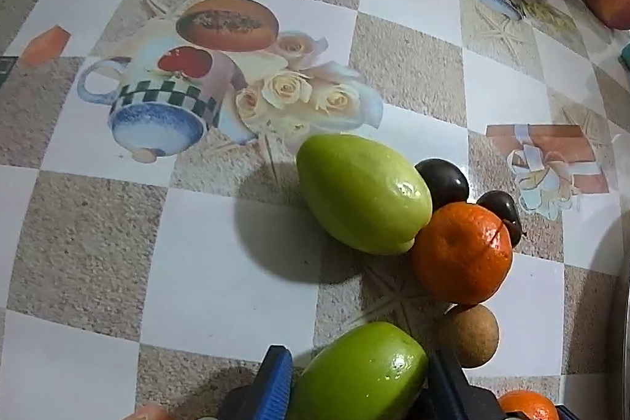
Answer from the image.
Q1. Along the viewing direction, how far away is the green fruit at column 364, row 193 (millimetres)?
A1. The depth of the green fruit at column 364, row 193 is 123 mm.

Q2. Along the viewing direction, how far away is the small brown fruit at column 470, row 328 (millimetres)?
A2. The depth of the small brown fruit at column 470, row 328 is 137 mm.

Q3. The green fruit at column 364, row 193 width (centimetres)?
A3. To grasp the green fruit at column 364, row 193, the gripper must open about 5 cm.

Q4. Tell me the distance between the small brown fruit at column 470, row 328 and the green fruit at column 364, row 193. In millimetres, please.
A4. From the small brown fruit at column 470, row 328 to the green fruit at column 364, row 193 it is 65 mm.

